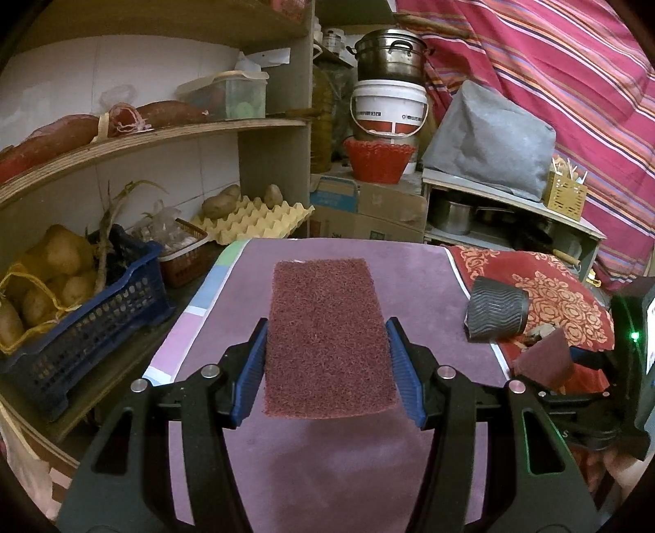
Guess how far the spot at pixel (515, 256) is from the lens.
roughly 412 millimetres
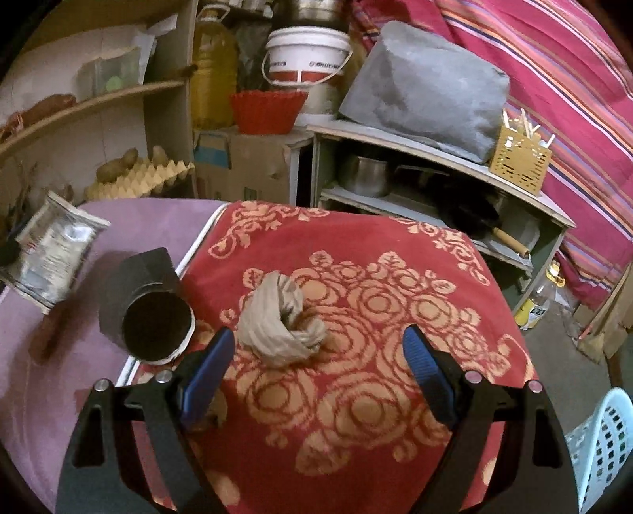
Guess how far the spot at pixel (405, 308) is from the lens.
roughly 200 millimetres
